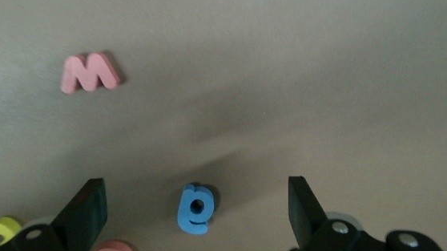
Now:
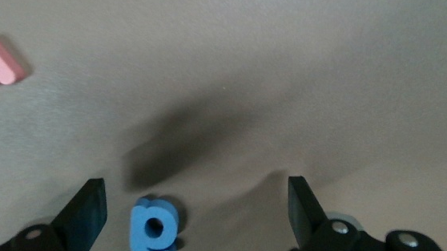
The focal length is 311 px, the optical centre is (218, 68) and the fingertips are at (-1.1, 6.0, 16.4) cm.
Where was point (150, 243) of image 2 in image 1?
[192, 217]
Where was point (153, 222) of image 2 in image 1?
[197, 202]
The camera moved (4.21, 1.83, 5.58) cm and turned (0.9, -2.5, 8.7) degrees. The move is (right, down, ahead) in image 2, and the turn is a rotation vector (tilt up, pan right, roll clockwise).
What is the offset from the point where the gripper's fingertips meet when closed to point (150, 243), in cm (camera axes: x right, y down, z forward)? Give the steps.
Same point in image 1: (192, 217)
Lens distortion: small
Without the rotation = (192, 217) rotated by (-0.9, 2.5, -8.7) degrees = (229, 224)
Disparity in x = 229 - 150 = 79 px
Pixels from centre = 229 - 218 = 11 px
Depth = (focal length * move right - pixels from centre * move ahead) / disparity = (311 * 4.21 - 11 * 5.58) / 79 = (1309.31 - 61.38) / 79 = 1247.93 / 79 = 15.8 cm
Right of the camera = (x - centre x) * depth / focal length = (150 - 218) * 15.8 / 311 = -3.5 cm
Down from the camera = (y - centre y) * depth / focal length = (243 - 68) * 15.8 / 311 = 8.9 cm
From the fingertips = (right, down, depth) - fingertips = (-3.5, 8.9, 15.8) - (-1.1, 6.0, 16.4) = (-2.4, 2.9, -0.6) cm
Would the fingertips close on that exact spot? no
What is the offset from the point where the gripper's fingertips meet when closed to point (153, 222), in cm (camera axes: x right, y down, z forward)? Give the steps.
Same point in image 1: (197, 202)
Lens distortion: small
Without the rotation = (197, 202) rotated by (-0.9, 2.5, -8.7) degrees = (231, 208)
Disparity in x = 231 - 153 = 78 px
Pixels from centre = 231 - 218 = 13 px
Depth = (focal length * move right - pixels from centre * move ahead) / disparity = (311 * 4.21 - 13 * 5.58) / 78 = (1309.31 - 72.54) / 78 = 1236.77 / 78 = 15.9 cm
Right of the camera = (x - centre x) * depth / focal length = (153 - 218) * 15.9 / 311 = -3.3 cm
Down from the camera = (y - centre y) * depth / focal length = (222 - 68) * 15.9 / 311 = 7.9 cm
From the fingertips = (right, down, depth) - fingertips = (-3.3, 7.9, 15.9) - (-1.1, 6.0, 16.4) = (-2.2, 1.9, -0.5) cm
Would the fingertips close on that exact spot? no
